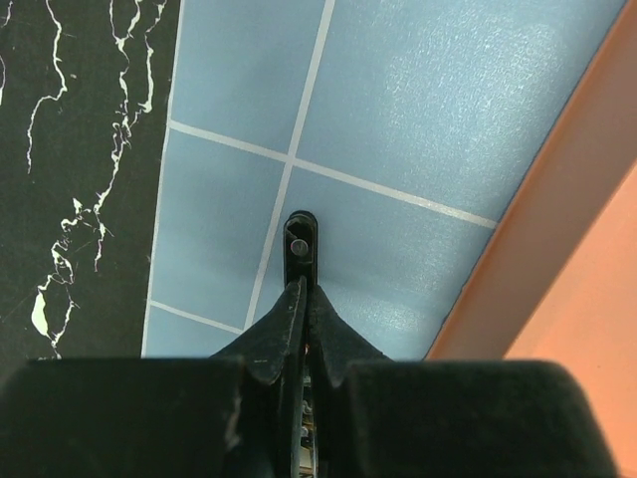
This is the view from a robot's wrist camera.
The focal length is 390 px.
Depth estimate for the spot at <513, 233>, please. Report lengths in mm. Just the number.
129
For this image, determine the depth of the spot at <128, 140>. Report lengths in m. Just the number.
0.147
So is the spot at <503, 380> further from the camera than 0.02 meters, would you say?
Yes.
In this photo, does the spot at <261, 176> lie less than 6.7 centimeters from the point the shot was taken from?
No.
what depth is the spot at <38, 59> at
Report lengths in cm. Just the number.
14.0
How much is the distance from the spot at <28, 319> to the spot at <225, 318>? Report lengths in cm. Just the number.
10.7
